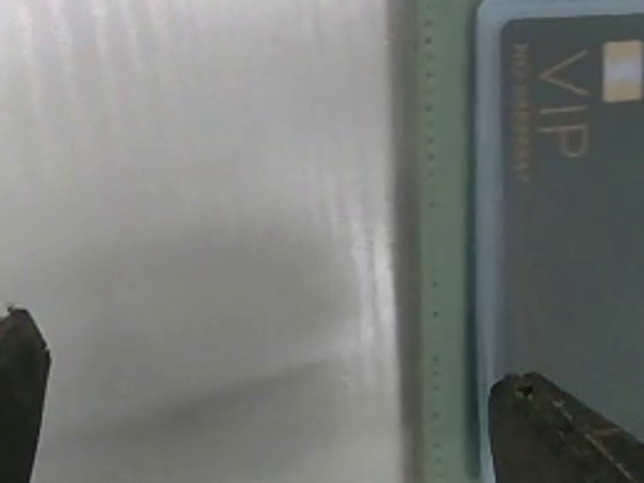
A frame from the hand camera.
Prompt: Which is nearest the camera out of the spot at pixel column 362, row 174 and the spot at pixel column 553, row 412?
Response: The spot at pixel column 553, row 412.

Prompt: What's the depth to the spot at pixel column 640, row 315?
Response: Approx. 18.9 centimeters.

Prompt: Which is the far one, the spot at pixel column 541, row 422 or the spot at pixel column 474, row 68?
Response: The spot at pixel column 474, row 68.

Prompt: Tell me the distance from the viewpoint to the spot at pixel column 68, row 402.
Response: Approx. 17.4 centimeters.

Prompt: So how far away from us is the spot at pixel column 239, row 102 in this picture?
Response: Approx. 17.3 centimeters.

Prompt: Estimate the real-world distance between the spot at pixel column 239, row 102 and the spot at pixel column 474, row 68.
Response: Approx. 4.2 centimeters.

